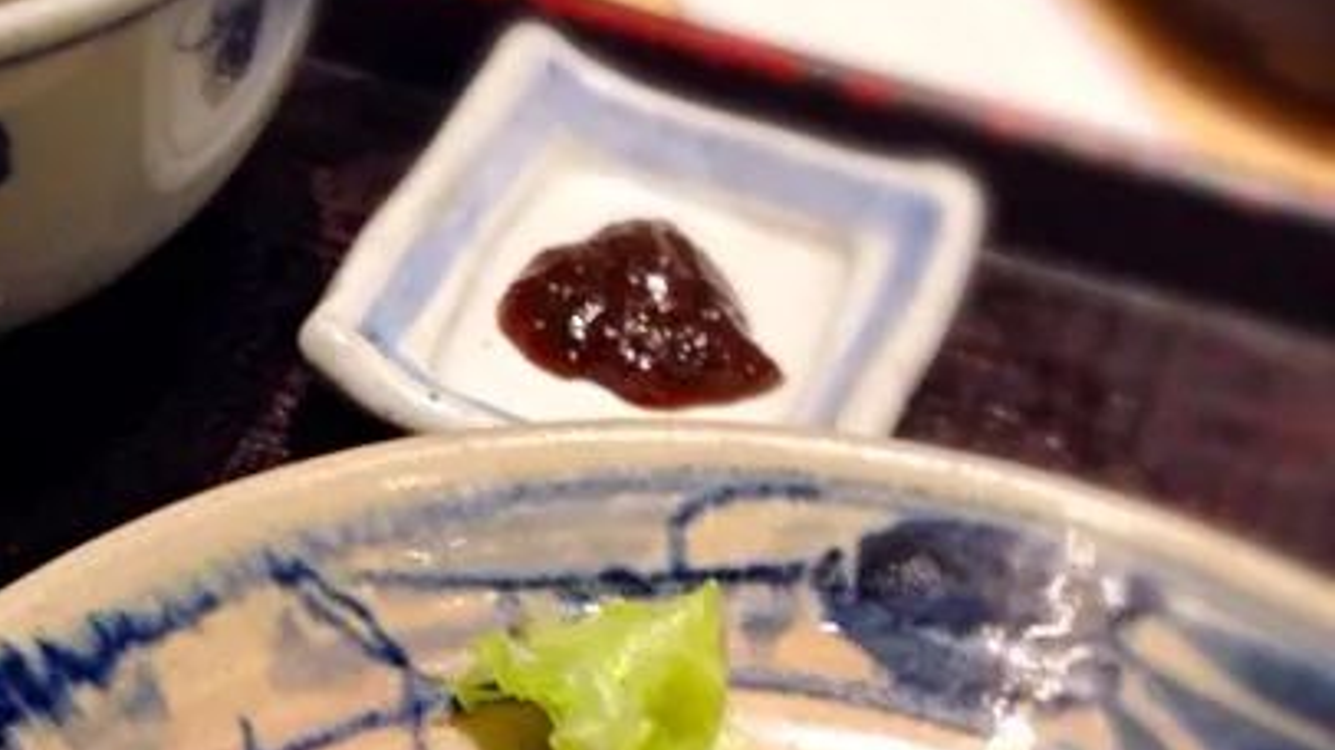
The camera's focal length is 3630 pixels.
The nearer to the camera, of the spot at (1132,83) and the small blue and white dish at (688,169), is the small blue and white dish at (688,169).
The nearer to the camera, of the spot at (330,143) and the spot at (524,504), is the spot at (524,504).
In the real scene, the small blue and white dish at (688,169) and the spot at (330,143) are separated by 46 mm, point to point.
